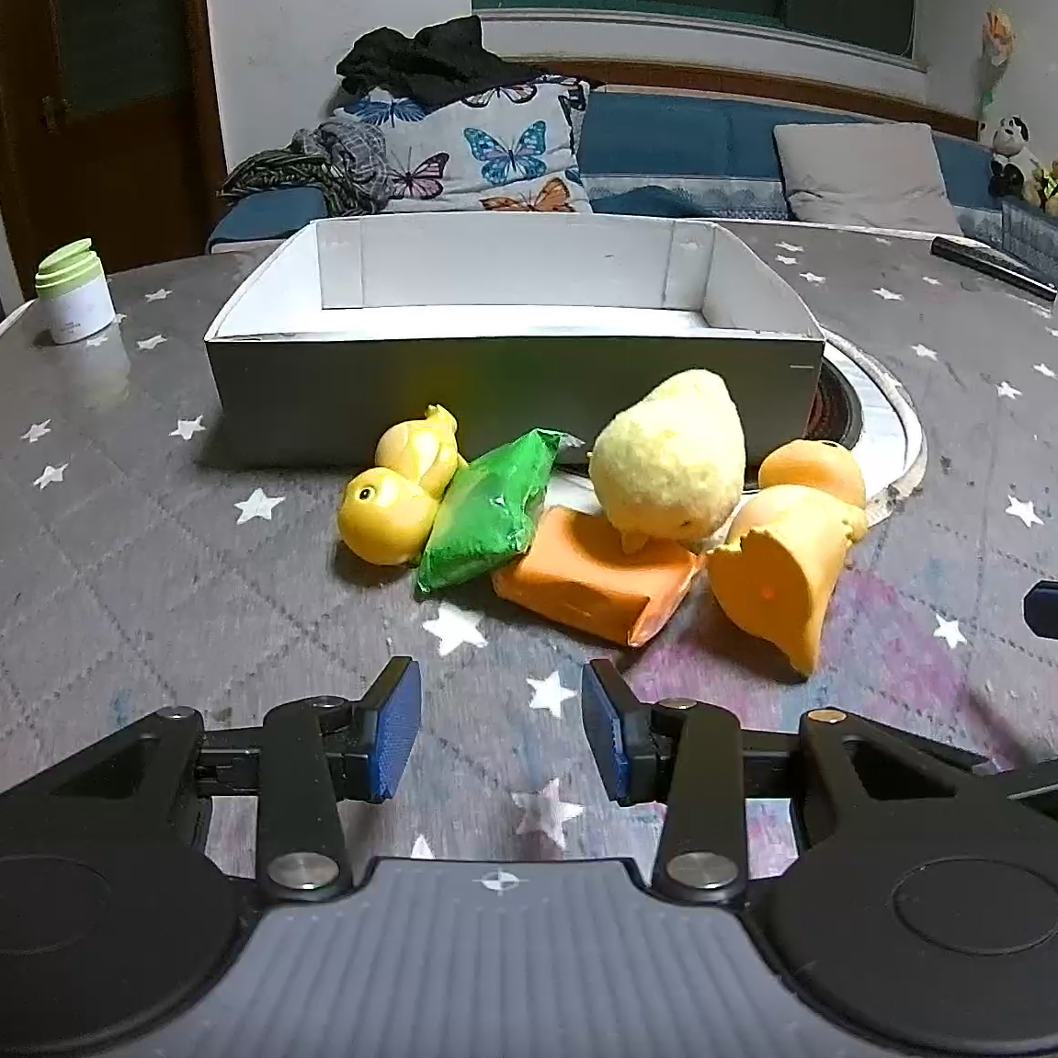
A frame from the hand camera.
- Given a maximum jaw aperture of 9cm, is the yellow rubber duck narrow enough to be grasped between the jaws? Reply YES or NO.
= YES
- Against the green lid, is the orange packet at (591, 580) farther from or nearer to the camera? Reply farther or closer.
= closer
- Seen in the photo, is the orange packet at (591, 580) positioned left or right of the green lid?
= right
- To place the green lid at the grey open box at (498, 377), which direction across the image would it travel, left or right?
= right
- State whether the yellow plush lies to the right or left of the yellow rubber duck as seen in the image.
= right
